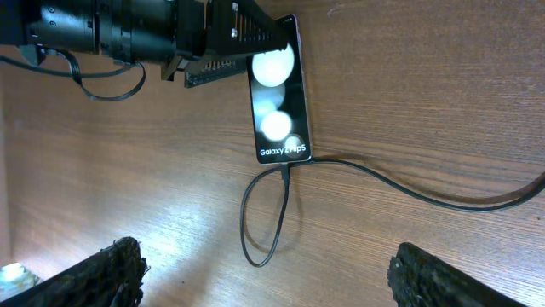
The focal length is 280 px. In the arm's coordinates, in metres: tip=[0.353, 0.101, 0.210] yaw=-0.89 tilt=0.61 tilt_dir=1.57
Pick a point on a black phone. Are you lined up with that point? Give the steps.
Black phone: at (278, 99)
Spot straight below the gripper: (371, 176)
Offset right in the picture ≈ -0.103 m
Offset up in the picture ≈ 0.084 m
Picture right, in the arm's axes = (cos(yaw), sin(yaw)) = (cos(-0.89), sin(-0.89)) = (0.629, -0.777)
Picture up, in the arm's axes = (-sin(yaw), cos(yaw)) = (0.777, 0.629)
Move = offset right × picture right + offset up × picture up = -0.103 × (0.629, -0.777) + 0.084 × (0.777, 0.629) = (0.000, 0.133) m
New position = tip + move = (0.353, 0.101) + (0.000, 0.133) = (0.353, 0.234) m
Length of the move = √(0.000² + 0.133²) = 0.133 m
Lined up (within 0.02 m)? 0.133 ≥ 0.02, so no
